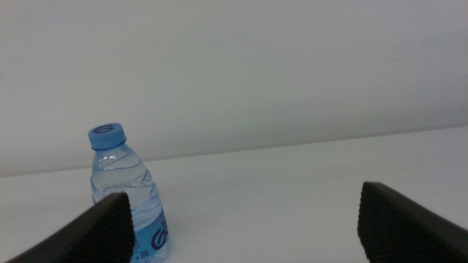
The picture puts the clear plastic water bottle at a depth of 325 mm.
